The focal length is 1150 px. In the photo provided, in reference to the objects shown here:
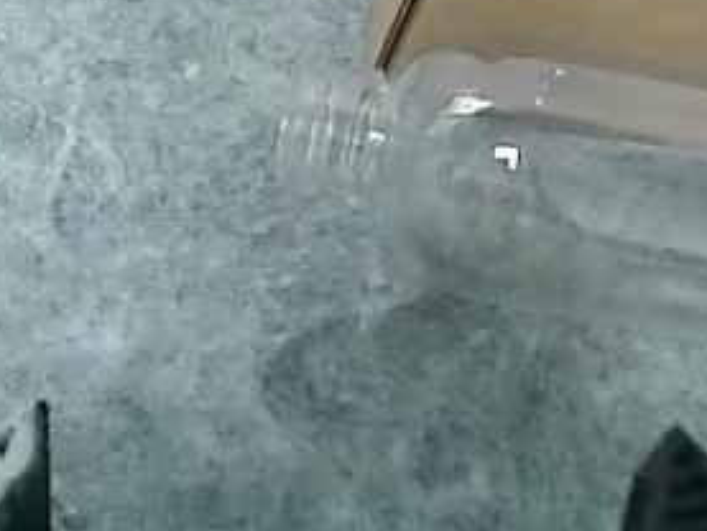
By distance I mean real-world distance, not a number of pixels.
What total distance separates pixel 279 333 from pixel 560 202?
52 mm

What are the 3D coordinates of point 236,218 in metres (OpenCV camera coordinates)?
(-0.022, -0.009, 0.213)

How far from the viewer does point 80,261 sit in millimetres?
204

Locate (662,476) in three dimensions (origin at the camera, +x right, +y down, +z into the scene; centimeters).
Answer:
(2.9, 2.0, 11.7)

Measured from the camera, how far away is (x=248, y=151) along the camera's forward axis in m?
0.22

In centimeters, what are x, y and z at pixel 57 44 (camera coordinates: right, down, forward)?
(-6.0, -4.5, 22.8)

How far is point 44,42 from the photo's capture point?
0.749 ft

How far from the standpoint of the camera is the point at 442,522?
0.19m

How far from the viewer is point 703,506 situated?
0.362ft

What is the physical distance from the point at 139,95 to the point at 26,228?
0.121ft

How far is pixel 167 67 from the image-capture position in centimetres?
22.9

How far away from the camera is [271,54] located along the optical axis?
0.23 m

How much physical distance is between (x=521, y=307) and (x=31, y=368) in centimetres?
8.5

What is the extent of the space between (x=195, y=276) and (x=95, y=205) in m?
0.02

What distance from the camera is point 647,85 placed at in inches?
7.70

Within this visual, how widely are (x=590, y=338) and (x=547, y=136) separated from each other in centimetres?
4.1

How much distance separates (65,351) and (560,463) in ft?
0.28

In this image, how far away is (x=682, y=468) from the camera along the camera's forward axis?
11.7 centimetres
